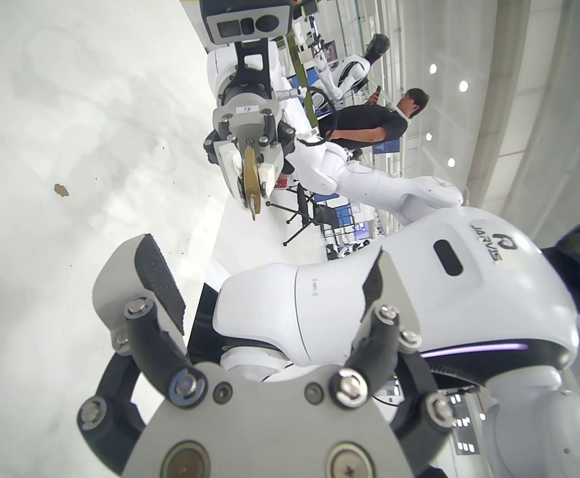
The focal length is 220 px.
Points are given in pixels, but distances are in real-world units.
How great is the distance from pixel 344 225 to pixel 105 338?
4448 mm

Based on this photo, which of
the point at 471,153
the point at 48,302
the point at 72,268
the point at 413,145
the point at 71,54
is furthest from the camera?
the point at 413,145

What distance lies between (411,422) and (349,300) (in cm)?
34.8

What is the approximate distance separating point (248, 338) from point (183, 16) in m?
0.747

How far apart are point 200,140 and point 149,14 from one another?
0.792ft

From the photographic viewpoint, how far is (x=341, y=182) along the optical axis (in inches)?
21.34

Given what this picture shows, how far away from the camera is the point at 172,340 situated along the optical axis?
0.073 metres

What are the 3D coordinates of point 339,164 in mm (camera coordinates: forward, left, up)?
(522, -158, 185)

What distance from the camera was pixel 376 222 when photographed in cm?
472.8

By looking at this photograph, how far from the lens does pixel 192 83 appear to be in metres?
0.469

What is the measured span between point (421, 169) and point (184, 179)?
6.487 metres

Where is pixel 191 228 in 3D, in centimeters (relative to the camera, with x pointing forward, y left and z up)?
(39.0, 14.9, 2.3)

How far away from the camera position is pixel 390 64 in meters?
4.321

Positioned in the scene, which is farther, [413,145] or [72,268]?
[413,145]

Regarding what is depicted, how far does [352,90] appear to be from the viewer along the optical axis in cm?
214.2

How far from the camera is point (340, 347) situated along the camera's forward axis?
1.254 feet

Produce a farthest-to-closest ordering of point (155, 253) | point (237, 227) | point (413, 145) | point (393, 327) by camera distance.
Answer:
1. point (413, 145)
2. point (237, 227)
3. point (155, 253)
4. point (393, 327)

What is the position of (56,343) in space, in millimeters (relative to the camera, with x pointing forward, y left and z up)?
(180, 196, -92)

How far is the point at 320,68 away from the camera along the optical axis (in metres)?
1.884

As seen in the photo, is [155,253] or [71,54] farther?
[71,54]

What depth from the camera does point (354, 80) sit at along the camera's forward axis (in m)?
2.014

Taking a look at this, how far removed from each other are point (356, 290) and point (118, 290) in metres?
0.389

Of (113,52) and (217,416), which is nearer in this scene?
(217,416)
